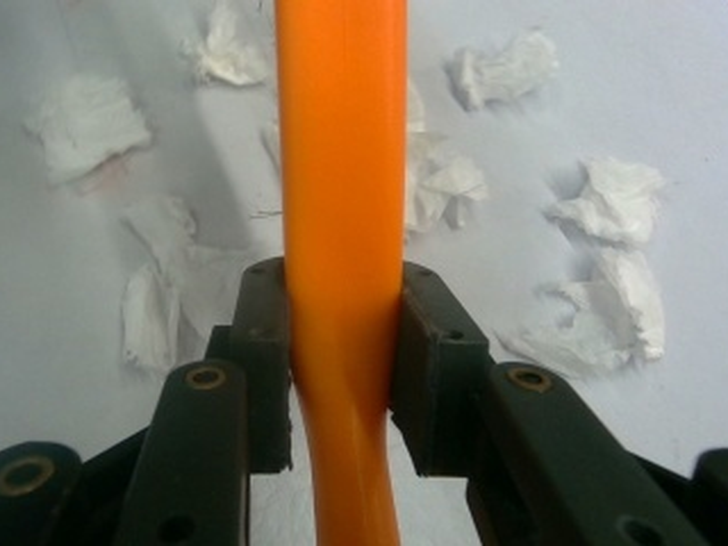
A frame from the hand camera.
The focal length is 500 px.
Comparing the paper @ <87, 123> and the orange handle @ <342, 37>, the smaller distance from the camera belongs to the orange handle.
